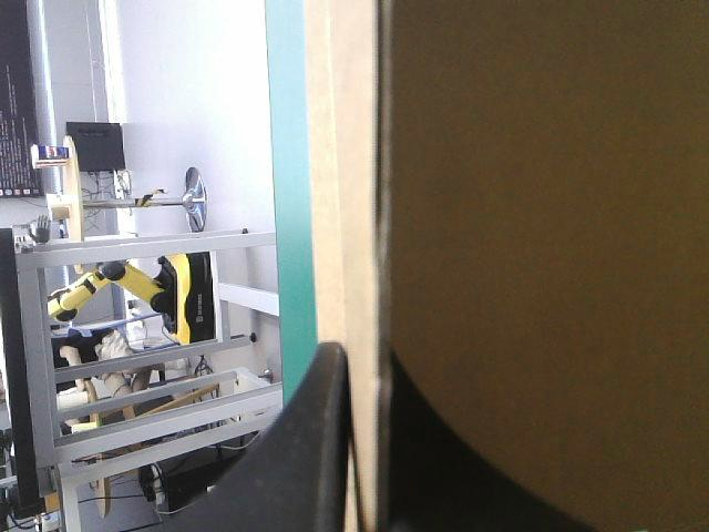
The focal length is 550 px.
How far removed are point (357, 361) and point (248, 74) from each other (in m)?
3.248

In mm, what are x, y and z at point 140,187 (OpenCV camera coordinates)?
(-1945, -473, 5094)

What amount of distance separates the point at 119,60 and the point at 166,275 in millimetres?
2232

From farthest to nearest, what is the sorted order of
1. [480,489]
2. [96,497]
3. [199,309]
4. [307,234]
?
1. [199,309]
2. [96,497]
3. [307,234]
4. [480,489]

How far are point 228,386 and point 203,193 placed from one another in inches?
53.40

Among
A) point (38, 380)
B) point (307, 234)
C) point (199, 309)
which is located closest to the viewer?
point (307, 234)

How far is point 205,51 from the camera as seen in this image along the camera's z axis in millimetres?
3606

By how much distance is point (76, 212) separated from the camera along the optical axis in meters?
3.837

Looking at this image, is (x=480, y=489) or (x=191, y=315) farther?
(x=191, y=315)

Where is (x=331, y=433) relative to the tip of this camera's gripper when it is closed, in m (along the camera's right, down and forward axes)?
(-0.004, -0.002, -0.038)

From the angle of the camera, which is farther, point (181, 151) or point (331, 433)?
point (181, 151)

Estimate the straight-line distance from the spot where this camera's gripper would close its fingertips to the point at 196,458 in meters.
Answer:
3.334

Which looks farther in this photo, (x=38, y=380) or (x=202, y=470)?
(x=202, y=470)

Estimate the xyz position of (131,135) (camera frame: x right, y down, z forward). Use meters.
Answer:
(-2.005, -0.945, 5.047)

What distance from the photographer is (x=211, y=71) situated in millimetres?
3574

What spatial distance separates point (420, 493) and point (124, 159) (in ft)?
18.094

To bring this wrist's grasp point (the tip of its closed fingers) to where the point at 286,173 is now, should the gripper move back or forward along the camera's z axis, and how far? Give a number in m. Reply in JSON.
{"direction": "forward", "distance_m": 0.460}

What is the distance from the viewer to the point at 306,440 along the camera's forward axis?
7.9 cm

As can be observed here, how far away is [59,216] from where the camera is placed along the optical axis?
3811 mm

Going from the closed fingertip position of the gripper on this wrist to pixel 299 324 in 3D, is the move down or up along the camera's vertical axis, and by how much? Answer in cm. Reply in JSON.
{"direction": "down", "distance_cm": 6.0}

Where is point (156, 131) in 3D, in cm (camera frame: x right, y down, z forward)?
(-163.5, -91.0, 465.2)

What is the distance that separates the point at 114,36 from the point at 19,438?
4189 mm

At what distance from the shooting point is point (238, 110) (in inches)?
130.23

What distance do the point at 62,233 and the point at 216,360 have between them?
1.459 meters

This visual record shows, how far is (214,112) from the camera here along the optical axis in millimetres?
3615

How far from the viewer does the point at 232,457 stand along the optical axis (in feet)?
10.535

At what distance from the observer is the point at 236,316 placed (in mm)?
3944
